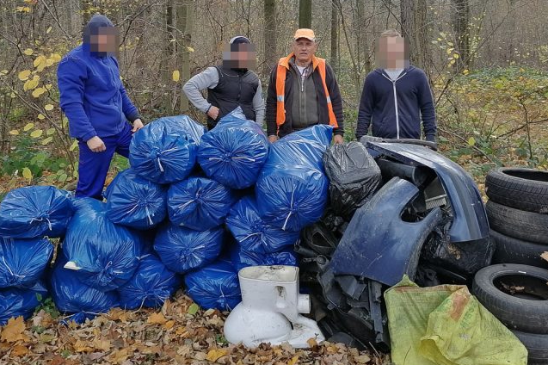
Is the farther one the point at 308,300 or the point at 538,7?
the point at 538,7

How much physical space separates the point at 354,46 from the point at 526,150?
4.31 m

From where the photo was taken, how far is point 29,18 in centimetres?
673

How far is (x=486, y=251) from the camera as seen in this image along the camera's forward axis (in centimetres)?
335

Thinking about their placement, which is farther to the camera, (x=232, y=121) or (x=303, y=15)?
(x=303, y=15)

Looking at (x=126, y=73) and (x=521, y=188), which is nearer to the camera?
(x=521, y=188)

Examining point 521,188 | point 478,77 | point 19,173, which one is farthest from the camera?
point 478,77

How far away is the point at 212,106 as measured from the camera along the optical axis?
4.68 meters

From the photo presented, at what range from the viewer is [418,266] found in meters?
3.36

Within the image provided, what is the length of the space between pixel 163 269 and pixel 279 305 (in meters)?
0.99

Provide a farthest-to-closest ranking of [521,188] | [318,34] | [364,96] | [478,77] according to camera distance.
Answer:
[478,77]
[318,34]
[364,96]
[521,188]

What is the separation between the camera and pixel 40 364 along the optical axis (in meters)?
3.15

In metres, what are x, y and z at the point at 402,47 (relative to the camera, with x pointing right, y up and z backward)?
(1.13, 1.18, -4.42)

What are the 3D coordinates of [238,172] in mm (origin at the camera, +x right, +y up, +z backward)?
(-246, 69, -3485)

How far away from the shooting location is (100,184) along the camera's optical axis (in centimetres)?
424

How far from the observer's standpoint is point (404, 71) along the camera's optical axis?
14.7 ft

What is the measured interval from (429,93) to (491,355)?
2493 millimetres

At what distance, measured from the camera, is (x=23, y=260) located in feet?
11.3

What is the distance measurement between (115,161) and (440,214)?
16.5 feet

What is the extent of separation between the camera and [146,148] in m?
3.45

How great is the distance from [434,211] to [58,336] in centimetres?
268

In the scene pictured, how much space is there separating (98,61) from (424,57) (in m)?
5.59

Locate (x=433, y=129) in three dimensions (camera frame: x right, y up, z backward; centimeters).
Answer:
(147, 49, -464)
